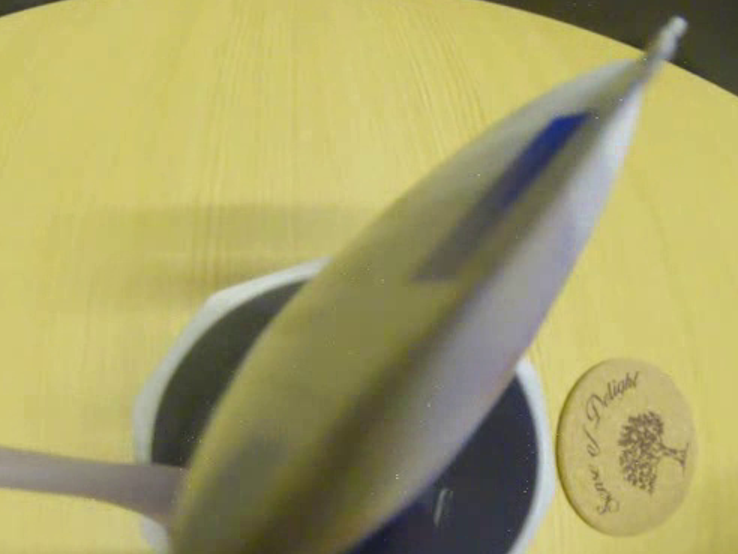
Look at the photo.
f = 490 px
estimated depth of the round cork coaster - 21.8 cm
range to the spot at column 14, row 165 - 23.0 cm
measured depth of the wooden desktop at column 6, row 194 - 22.0 cm
